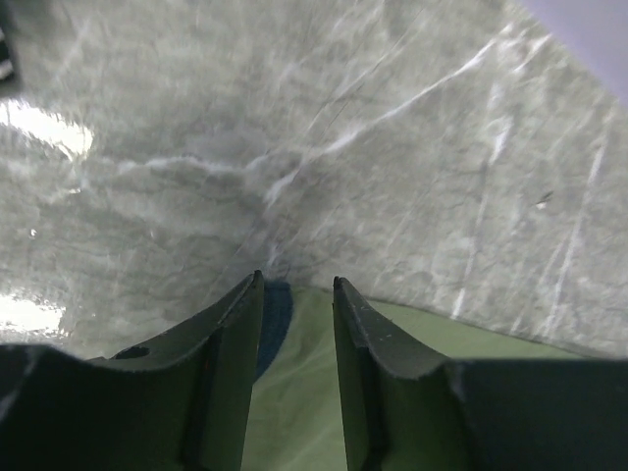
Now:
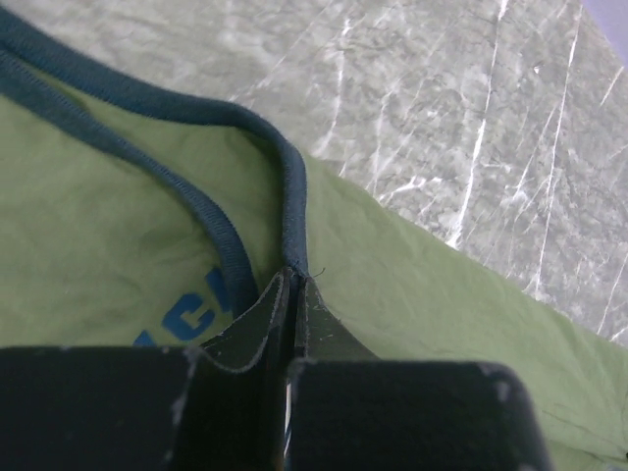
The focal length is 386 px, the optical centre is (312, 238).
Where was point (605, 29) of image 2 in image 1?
out of view
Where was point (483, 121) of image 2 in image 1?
[461, 291]
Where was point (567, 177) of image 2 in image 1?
[574, 309]
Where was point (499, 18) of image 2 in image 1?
[491, 162]
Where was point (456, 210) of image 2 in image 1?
hidden
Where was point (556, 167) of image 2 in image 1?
[560, 304]
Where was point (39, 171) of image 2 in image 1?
out of view
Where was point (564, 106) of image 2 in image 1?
[578, 233]
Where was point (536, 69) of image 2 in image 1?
[540, 204]
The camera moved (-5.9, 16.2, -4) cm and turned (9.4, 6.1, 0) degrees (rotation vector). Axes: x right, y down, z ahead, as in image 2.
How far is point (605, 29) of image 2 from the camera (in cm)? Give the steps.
Same point in image 1: out of view, so can't triangulate
Depth by eye ≈ 36.7 cm
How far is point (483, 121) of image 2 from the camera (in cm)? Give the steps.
Same point in image 1: (461, 291)
Lens distortion: small
Without the rotation = (461, 291) rotated by (-9.4, -6.1, 0) degrees = (420, 355)
Shift in y = 355 - 121 = 234 px
Pixels from centre = 355 - 238 = 117 px
Depth = (focal length · move down - pixels from centre · move ahead) / shift = (386 · 16.2 - 117 · (-4)) / 234 = (6253.2 - (-468)) / 234 = 6721.2 / 234 = 28.7 cm
